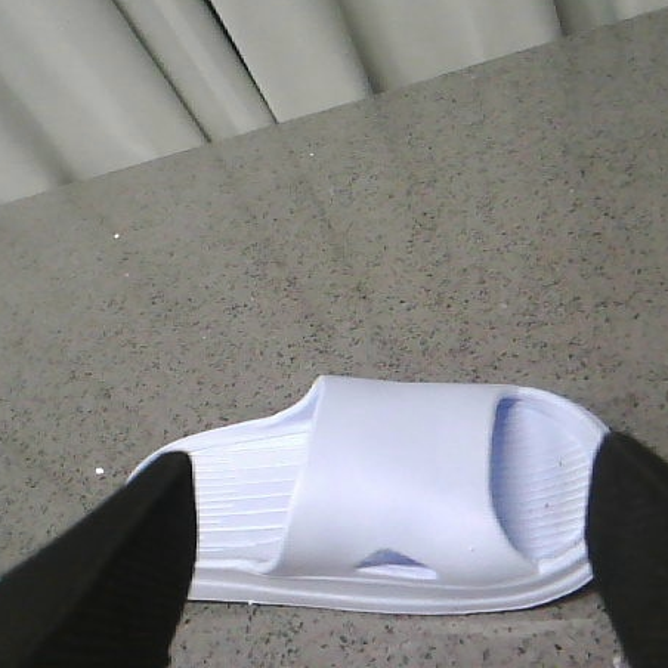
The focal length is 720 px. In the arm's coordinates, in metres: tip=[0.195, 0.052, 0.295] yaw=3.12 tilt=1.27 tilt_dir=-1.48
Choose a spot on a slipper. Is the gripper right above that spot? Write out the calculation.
Slipper: pixel (380, 497)
Going straight down, the gripper lands: below the picture
Offset right in the picture ≈ -0.054 m
Offset up in the picture ≈ 0.094 m
Picture right, in the arm's axes = (cos(yaw), sin(yaw)) = (cos(3.12), sin(3.12)) = (-1.000, 0.022)
Picture up, in the arm's axes = (-sin(yaw), cos(yaw)) = (-0.022, -1.000)
Move = offset right × picture right + offset up × picture up = -0.054 × (-1.000, 0.022) + 0.094 × (-0.022, -1.000) = (0.052, -0.095) m
New position = tip + move = (0.195, 0.052) + (0.052, -0.095) = (0.247, -0.043) m
Distance to move = √(0.052² + (-0.095)²) = 0.108 m
Lined up (within 0.02 m)? 0.108 ≥ 0.02, so no
